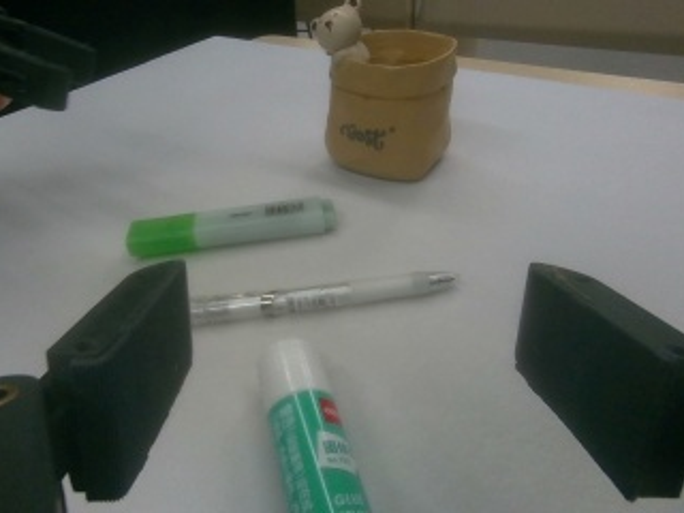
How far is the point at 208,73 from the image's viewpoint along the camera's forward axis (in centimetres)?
51.9

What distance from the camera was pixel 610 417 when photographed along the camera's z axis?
7.6 centimetres

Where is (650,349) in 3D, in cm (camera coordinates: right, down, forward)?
(4.4, 1.3, 6.8)

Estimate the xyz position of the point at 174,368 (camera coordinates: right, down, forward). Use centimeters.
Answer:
(-3.2, 2.1, 8.6)

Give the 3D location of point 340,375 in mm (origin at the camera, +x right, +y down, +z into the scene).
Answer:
(-1, 51, 199)

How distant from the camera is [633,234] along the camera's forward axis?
0.858 ft

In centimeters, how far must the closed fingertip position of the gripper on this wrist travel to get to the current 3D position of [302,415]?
6.4

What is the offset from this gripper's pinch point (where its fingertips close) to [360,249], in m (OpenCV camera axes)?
(0.009, -0.011, 0.151)

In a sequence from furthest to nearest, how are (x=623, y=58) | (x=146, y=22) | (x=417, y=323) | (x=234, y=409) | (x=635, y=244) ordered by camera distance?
(x=623, y=58)
(x=146, y=22)
(x=635, y=244)
(x=417, y=323)
(x=234, y=409)

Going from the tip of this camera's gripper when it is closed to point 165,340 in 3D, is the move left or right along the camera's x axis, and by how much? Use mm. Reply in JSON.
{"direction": "left", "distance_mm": 33}

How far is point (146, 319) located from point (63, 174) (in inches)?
13.74

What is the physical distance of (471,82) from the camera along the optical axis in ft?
1.467

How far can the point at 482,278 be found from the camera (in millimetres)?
241

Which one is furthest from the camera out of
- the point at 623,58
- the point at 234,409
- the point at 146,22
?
the point at 623,58

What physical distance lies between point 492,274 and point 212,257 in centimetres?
15.3

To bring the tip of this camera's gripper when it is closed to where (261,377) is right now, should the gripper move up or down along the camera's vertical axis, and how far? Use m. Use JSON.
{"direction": "down", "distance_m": 0.040}

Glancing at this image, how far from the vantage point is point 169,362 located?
0.275ft

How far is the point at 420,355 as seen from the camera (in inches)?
8.07

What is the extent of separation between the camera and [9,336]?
0.224m

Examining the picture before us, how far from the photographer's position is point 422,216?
285mm

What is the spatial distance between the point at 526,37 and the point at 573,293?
176.9cm

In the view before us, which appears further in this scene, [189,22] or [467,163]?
[189,22]

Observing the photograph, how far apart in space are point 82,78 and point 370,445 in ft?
0.941

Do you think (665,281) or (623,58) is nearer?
(665,281)

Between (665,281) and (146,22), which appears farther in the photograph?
(146,22)

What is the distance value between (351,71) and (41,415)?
0.267 meters

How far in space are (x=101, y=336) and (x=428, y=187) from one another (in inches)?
10.47
